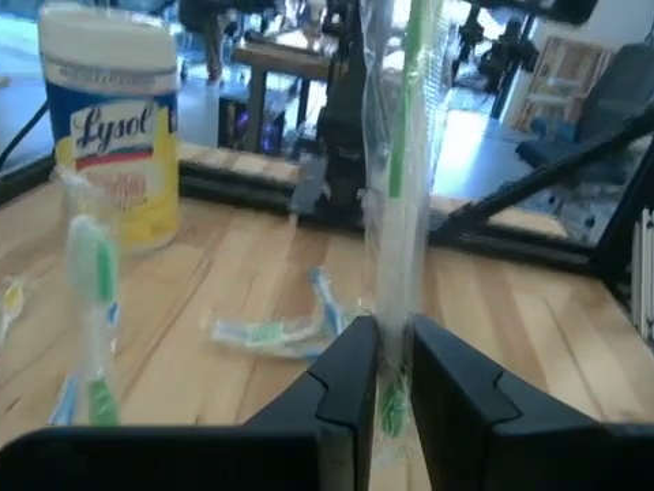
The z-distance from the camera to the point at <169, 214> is 18 in.
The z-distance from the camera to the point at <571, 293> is 21 in.
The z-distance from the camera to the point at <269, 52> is 67 in.
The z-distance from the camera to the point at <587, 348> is 17 in.
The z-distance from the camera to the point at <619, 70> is 92 in.
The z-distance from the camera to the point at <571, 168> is 20 in.
